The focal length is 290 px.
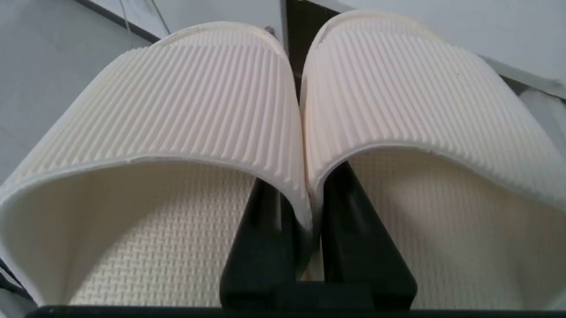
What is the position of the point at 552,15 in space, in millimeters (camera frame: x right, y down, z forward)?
(259, -136, 275)

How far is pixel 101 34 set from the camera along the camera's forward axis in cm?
156.4

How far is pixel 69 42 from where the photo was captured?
1570mm

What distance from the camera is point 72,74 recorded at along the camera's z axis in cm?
148.9

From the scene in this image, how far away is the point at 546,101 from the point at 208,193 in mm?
306

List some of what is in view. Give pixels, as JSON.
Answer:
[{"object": "white slippers", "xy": [177, 115]}]

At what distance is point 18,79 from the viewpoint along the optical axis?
4.975 ft

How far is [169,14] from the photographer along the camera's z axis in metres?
1.214

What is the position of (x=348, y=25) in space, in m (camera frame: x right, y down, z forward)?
(0.037, -0.074, 0.160)

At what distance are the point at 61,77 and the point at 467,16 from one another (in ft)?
5.959

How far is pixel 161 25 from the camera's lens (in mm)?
1343

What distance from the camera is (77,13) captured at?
64.59 inches

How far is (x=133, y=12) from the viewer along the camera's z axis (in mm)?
1416
